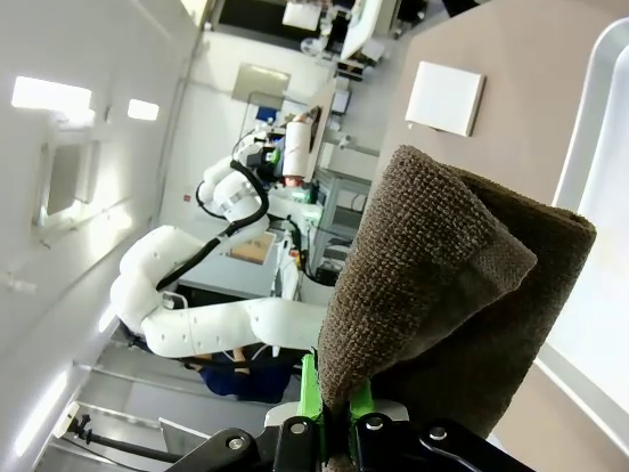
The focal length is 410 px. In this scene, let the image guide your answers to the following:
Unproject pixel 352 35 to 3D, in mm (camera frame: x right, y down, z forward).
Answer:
(187, -999, 1914)

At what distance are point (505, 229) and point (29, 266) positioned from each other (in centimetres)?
309.8

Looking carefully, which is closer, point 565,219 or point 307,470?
point 307,470

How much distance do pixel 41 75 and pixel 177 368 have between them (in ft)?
10.698

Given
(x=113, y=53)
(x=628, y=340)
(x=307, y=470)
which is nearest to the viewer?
(x=307, y=470)

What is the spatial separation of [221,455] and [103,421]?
387.9cm

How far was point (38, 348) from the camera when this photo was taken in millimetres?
2611

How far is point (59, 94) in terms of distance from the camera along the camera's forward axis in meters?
2.375

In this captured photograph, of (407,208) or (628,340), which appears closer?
(407,208)

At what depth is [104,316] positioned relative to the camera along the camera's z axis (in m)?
4.031

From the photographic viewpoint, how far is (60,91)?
93.96 inches

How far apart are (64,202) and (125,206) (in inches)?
56.38

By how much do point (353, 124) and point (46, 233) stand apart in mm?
3688

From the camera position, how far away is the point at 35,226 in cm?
245.0

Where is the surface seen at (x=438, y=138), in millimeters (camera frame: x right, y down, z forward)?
(233, -186, 751)

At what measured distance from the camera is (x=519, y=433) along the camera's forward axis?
1.217 feet

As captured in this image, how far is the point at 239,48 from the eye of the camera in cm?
549.7

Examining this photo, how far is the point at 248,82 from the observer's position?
5616 millimetres

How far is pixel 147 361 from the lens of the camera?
4.162m

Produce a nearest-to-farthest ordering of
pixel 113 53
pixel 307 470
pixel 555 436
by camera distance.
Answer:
1. pixel 307 470
2. pixel 555 436
3. pixel 113 53

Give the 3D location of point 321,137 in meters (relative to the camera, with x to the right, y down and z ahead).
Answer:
(0.040, -0.538, 2.235)

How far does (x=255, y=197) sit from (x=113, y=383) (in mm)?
3542

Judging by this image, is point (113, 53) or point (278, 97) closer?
point (113, 53)
